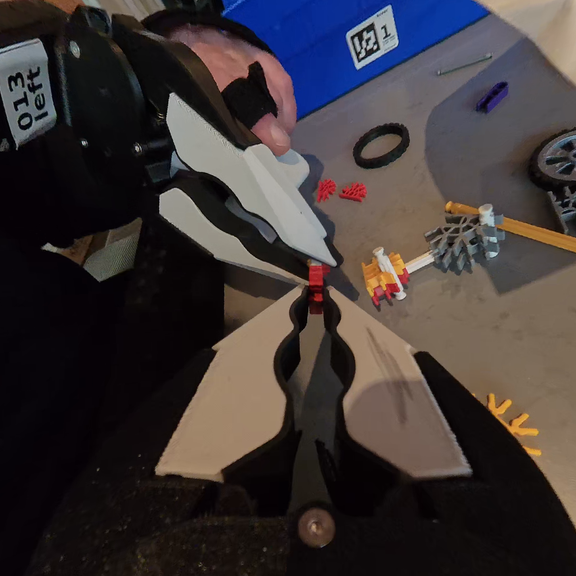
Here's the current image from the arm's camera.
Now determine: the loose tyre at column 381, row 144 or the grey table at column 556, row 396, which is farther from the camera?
My answer is the loose tyre.
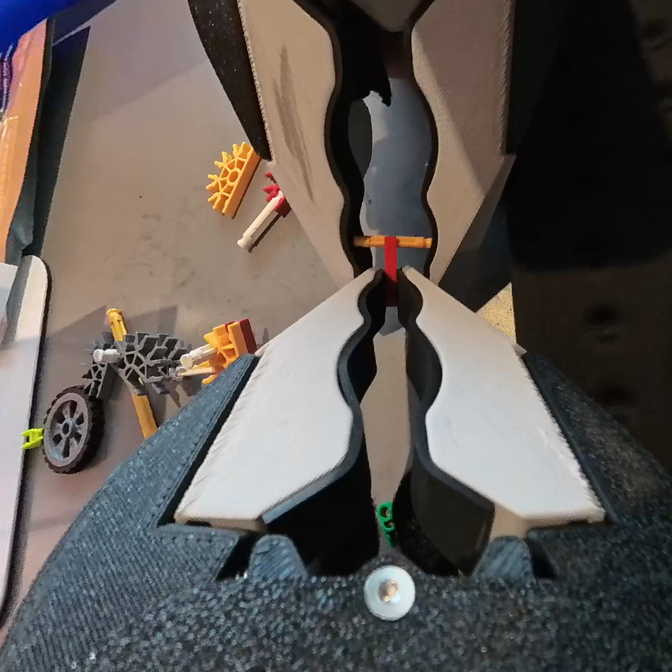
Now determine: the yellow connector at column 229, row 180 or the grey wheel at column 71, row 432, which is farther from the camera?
My answer is the grey wheel.
